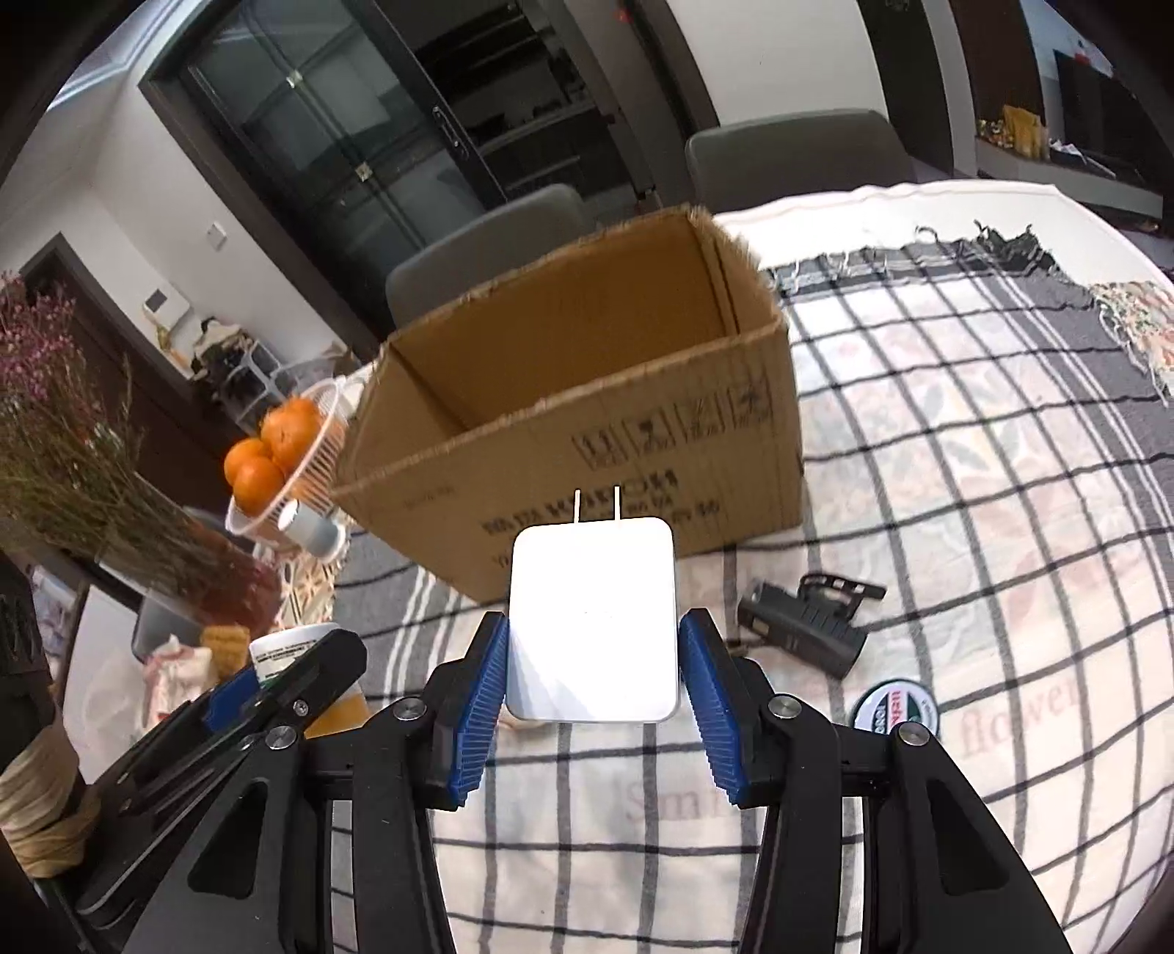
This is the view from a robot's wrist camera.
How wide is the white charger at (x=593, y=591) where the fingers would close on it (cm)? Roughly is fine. Something like 4 cm.
